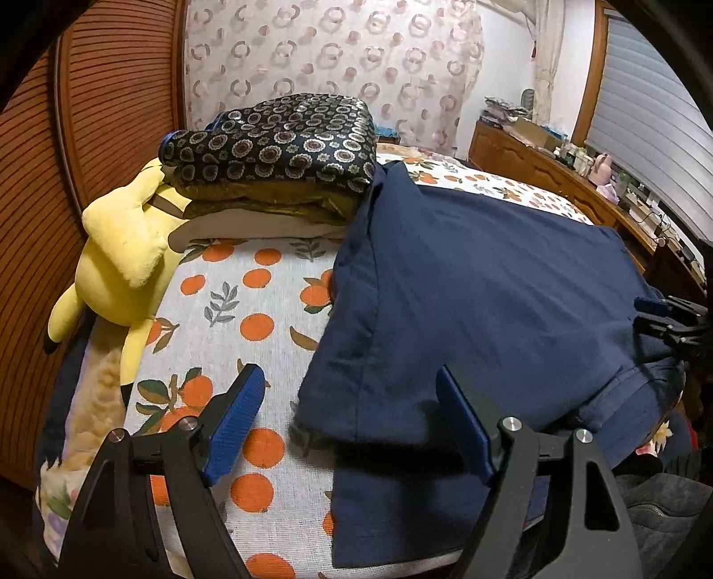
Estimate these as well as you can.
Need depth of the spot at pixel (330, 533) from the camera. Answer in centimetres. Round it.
Relative to the camera, the spot at pixel (330, 533) sits at a depth of 9 cm.
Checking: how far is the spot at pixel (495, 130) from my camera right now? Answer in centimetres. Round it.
Along the camera's viewing axis, the spot at pixel (495, 130) is 165 cm out.
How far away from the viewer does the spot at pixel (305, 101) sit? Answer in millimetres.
The spot at pixel (305, 101) sits 264 mm from the camera.
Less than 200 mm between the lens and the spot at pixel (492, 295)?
yes
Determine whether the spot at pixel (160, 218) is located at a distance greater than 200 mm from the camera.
yes
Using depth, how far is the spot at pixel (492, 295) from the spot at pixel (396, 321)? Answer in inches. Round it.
From the spot at pixel (492, 295) to the spot at pixel (396, 321) it is 3 in.
